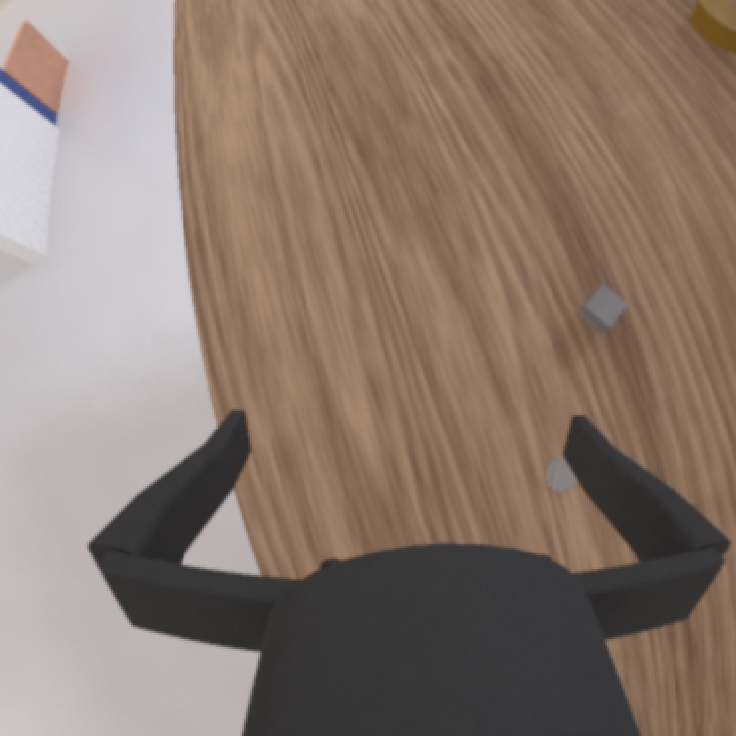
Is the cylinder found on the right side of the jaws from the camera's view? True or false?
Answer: True.
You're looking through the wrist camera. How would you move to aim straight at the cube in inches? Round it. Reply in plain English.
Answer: Needs 4 inches to the right and 1 inch up to point at the cube.
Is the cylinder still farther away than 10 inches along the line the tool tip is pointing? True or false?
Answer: False.
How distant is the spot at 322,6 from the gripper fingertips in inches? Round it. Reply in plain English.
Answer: That's about 15 inches.
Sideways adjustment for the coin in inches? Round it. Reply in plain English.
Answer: 3 inches to the right.
